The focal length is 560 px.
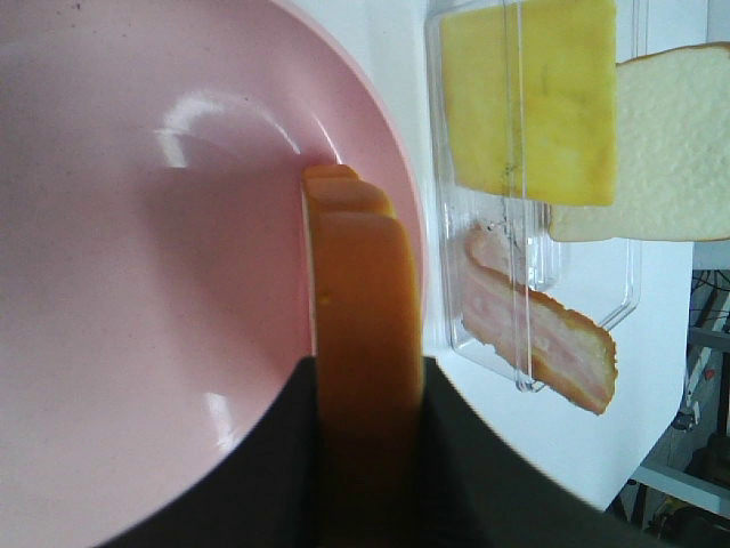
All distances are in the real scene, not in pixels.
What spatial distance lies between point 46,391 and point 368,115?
135 millimetres

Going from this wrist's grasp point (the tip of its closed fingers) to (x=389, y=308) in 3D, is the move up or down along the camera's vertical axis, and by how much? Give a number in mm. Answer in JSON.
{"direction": "up", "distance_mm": 22}

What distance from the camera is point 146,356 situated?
184 mm

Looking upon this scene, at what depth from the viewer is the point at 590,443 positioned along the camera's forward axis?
1.536 ft

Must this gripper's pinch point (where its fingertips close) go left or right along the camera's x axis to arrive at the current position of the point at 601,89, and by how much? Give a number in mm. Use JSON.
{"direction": "right", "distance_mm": 88}

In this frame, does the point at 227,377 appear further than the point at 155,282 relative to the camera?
Yes

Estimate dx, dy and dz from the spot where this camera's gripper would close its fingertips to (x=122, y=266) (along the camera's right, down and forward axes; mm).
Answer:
(-74, -26, 53)

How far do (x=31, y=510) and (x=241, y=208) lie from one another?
4.34 inches

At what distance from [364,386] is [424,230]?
0.473 ft

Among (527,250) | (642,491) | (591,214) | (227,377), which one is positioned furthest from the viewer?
(642,491)

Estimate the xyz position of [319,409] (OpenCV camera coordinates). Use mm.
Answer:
(-7, 26, 90)

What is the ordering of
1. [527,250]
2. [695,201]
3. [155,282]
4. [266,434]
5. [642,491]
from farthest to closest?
[642,491], [695,201], [527,250], [155,282], [266,434]

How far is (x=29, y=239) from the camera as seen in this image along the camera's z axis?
15.5 centimetres

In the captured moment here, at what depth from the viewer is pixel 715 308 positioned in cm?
284.2

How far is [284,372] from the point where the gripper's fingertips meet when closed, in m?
0.109

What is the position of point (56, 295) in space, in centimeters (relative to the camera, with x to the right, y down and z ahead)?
(-8.7, 1.3, 16.2)

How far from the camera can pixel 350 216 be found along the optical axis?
10.6cm

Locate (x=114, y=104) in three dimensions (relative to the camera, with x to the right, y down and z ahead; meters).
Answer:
(-0.072, -0.042, 0.165)

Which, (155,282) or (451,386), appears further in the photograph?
(155,282)

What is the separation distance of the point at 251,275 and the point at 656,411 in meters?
0.529

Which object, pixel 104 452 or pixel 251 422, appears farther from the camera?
pixel 251 422

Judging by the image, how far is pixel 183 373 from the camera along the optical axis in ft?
0.635

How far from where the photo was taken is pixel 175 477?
7.75 inches

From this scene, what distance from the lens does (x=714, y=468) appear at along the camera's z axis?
3.005 metres

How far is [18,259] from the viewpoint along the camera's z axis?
0.154 meters

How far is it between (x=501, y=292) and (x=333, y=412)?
0.191 m

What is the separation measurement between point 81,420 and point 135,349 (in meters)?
0.025
